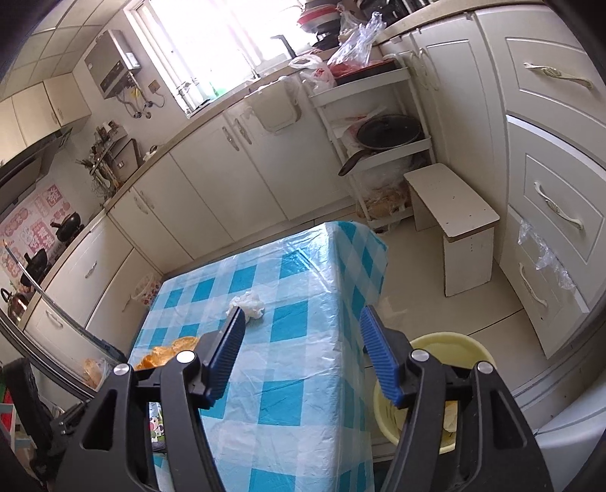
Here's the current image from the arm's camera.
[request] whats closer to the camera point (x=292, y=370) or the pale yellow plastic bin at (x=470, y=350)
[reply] Point (x=292, y=370)
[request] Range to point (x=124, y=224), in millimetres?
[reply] Approximately 1244 mm
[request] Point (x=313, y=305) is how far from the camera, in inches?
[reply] Approximately 11.8 in
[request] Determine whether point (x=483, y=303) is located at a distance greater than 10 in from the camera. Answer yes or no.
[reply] Yes
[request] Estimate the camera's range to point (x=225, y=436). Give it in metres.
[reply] Approximately 0.203 m
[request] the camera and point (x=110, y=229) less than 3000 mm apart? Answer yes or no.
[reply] Yes
